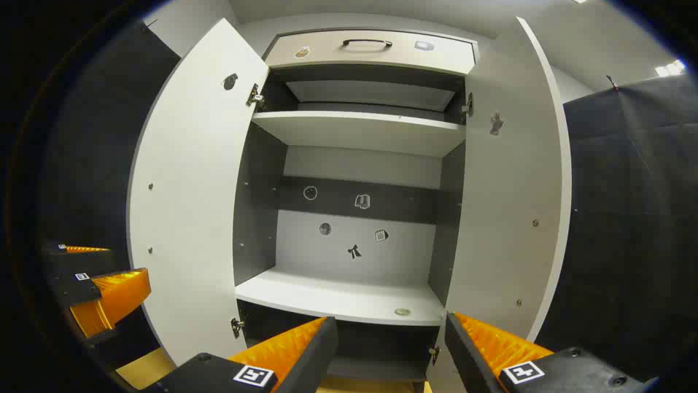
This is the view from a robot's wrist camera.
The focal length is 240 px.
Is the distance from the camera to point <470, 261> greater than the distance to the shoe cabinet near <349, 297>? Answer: no
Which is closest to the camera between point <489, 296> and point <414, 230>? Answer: point <489, 296>
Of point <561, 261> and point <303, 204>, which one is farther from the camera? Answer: point <303, 204>
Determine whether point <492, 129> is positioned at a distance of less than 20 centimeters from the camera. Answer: no
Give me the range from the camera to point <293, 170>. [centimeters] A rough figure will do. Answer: 76 centimeters
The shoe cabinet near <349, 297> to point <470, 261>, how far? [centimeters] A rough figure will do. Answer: 32 centimeters
